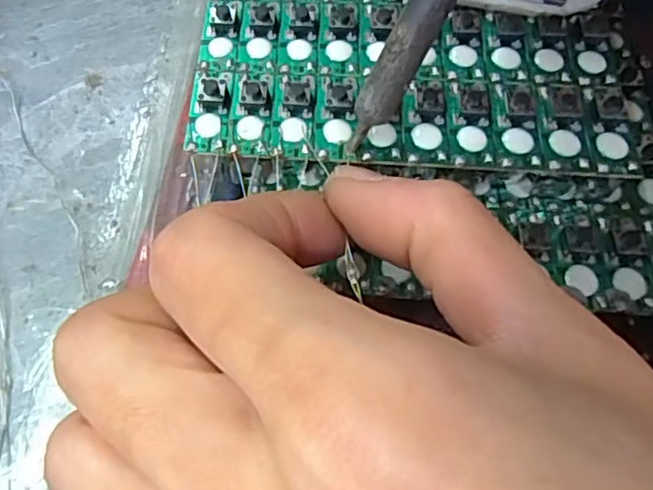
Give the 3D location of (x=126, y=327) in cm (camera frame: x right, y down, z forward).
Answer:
(-3.2, 1.2, 10.1)

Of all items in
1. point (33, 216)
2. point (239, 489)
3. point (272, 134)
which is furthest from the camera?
point (33, 216)

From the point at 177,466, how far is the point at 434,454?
0.035m

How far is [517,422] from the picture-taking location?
76mm

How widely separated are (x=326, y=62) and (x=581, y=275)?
0.234 feet

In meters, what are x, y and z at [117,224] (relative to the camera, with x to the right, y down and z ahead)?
(-0.054, -0.006, 0.163)

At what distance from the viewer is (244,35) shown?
14.9 cm

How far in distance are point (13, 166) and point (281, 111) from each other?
80 millimetres

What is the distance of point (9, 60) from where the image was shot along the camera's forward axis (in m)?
0.179

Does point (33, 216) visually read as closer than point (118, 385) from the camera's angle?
No

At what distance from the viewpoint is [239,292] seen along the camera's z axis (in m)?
0.090

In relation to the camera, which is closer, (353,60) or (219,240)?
(219,240)

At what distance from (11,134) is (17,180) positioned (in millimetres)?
15

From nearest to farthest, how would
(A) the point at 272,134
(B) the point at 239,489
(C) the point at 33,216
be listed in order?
(B) the point at 239,489 → (A) the point at 272,134 → (C) the point at 33,216

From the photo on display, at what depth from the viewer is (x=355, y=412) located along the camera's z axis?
2.92 inches

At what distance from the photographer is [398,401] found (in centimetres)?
7.4

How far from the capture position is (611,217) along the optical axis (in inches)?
6.05

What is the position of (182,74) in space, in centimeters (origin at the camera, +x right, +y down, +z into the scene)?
(-4.3, -5.0, 18.1)

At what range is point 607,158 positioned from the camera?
142mm

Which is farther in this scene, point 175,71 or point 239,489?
point 175,71

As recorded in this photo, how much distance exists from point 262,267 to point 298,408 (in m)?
0.023

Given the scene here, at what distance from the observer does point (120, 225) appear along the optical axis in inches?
6.40
